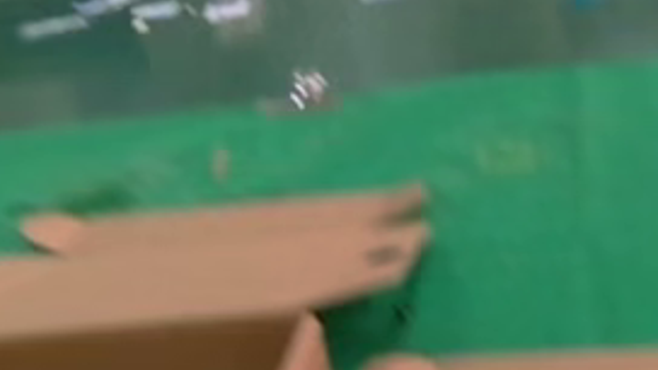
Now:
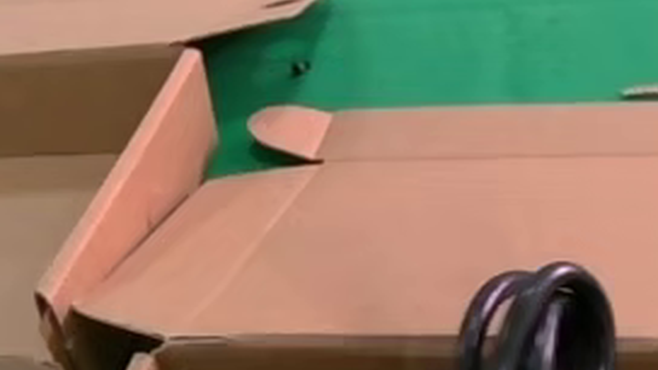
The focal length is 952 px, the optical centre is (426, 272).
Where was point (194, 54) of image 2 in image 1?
[314, 323]
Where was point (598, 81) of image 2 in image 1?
out of view
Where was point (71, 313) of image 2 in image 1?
out of view
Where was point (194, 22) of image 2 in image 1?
[308, 282]
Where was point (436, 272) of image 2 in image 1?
out of view
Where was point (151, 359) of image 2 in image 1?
out of view
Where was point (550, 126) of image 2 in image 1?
out of view
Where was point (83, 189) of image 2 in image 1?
out of view
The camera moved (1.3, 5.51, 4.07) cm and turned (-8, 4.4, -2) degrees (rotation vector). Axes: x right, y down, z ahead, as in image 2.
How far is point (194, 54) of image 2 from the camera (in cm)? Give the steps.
Match in image 1: (314, 323)
Lens distortion: small
With the camera's turn undone = (314, 323) rotated by (8, -4.4, 2) degrees = (239, 184)
Disparity in y = 184 − 54 = 130 px
Pixels from centre = 184 − 272 = -88 px
Depth = (focal length × move down − pixels from centre × move ahead) / disparity = (952 × 5.51 − (-88) × 4.07) / 130 = (5245.52 − (-358.16)) / 130 = 5603.68 / 130 = 43.1 cm
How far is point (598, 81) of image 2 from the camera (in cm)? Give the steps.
Match in image 1: out of view, so can't triangulate
Depth ≈ 46.9 cm
